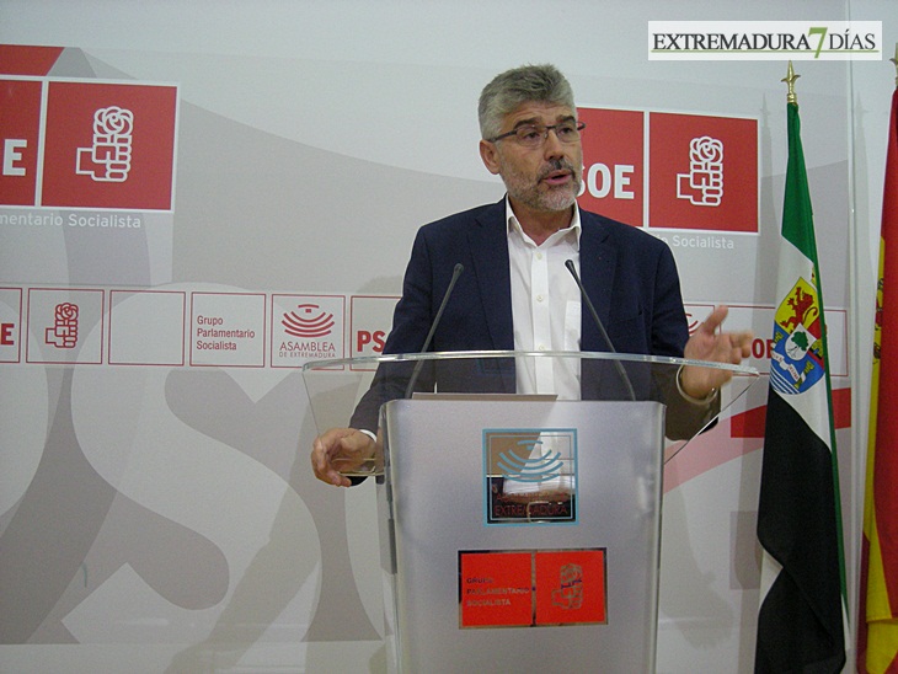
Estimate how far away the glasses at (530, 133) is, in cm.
196.5
